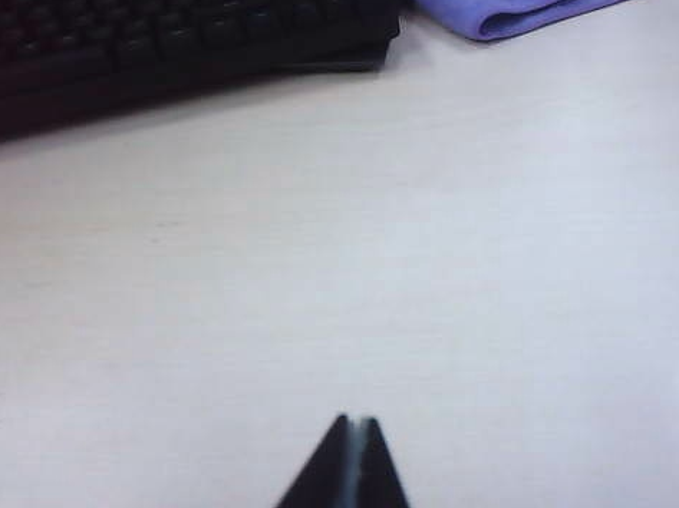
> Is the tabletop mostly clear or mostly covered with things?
The tabletop is mostly clear.
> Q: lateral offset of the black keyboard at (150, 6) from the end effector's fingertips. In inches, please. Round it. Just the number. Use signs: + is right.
-6
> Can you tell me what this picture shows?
It shows a pale tabletop with part of a black keyboard and a purple cloth at the top, and the dark tips of a gripper at the bottom.
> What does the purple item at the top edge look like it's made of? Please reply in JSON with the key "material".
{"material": "fabric"}
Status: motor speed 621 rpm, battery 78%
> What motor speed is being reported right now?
621 rpm
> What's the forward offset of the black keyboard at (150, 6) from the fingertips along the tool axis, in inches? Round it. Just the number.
13
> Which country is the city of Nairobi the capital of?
Kenya
